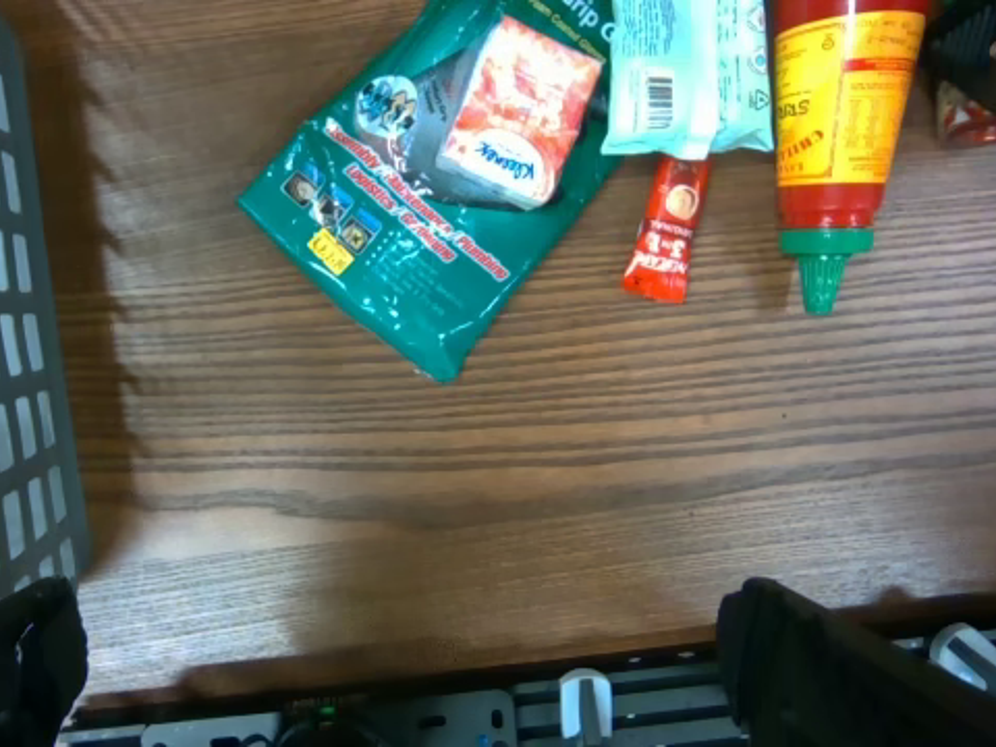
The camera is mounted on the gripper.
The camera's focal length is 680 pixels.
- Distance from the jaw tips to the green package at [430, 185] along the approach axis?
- 26.3 centimetres
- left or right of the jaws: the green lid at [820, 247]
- Right
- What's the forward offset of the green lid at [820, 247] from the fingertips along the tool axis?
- 24.7 centimetres
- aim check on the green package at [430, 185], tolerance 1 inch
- Yes
